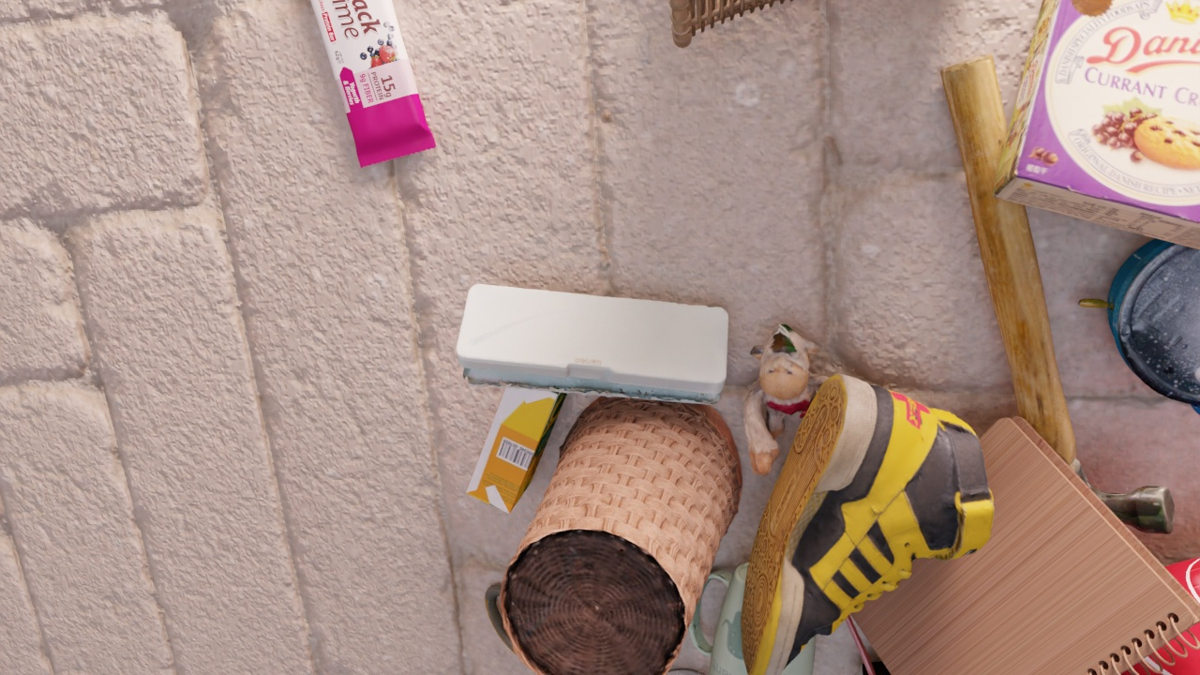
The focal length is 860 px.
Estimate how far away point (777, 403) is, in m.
0.597
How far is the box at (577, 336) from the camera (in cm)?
64.2
